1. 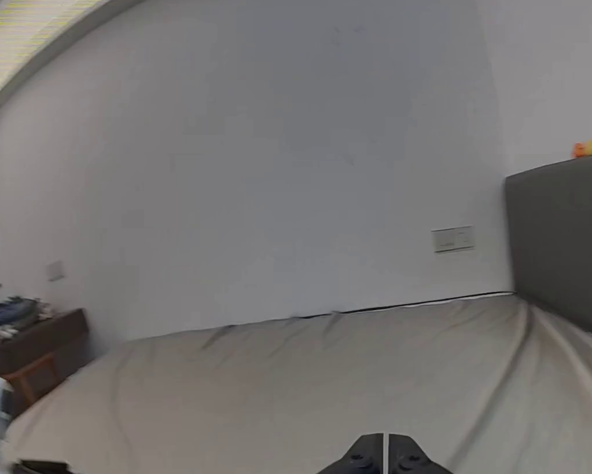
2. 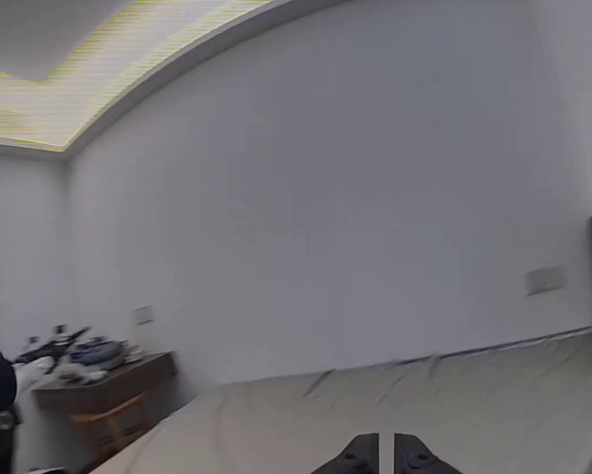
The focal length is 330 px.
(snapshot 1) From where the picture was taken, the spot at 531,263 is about 1.00 m away.
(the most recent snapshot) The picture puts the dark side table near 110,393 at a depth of 1.40 m.
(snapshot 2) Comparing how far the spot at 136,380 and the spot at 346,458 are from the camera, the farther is the spot at 136,380.
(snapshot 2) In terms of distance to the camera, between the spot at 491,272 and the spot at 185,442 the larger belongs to the spot at 491,272.
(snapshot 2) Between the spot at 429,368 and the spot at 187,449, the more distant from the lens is the spot at 429,368.
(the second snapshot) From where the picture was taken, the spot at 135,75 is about 1.93 m away.
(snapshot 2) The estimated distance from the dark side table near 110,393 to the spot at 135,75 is 1.86 m.
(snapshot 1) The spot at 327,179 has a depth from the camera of 1.39 m.
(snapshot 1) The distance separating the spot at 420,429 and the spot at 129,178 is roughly 1.65 m.
